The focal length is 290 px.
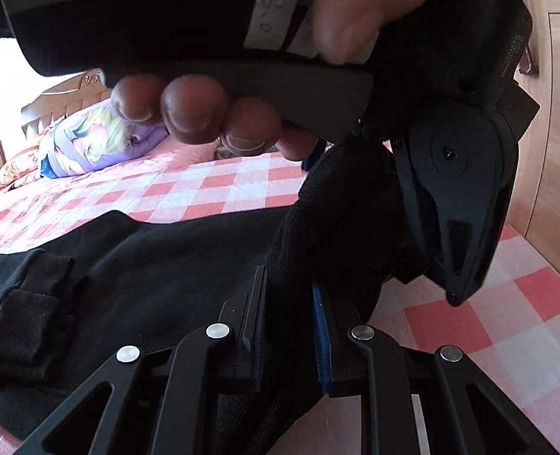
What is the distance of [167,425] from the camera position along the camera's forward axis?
44mm

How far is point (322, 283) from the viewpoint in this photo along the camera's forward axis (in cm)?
10.8

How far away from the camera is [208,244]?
0.274 metres

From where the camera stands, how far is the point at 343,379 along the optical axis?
0.063 m

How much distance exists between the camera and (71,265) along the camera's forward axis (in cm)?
24.0

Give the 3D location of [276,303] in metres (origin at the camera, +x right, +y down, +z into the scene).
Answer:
(-0.001, 0.030, 0.113)

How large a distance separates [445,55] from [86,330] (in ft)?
0.949

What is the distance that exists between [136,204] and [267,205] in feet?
0.793

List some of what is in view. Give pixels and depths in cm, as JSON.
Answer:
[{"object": "black fleece pants", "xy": [151, 269], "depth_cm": 25.8}, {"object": "pink-and-white checked bedsheet", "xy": [518, 334], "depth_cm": 15.2}]

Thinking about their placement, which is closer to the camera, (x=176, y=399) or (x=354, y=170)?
(x=176, y=399)

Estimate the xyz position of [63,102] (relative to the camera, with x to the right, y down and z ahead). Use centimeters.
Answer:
(-165.5, -90.7, 157.6)

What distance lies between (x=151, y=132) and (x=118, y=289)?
4.556 ft

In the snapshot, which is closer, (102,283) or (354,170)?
(354,170)

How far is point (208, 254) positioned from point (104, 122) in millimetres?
1279

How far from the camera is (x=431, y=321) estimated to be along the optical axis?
0.185m

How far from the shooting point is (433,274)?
4.48 inches

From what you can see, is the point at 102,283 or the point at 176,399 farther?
the point at 102,283

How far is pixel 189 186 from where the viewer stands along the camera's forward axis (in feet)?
1.601
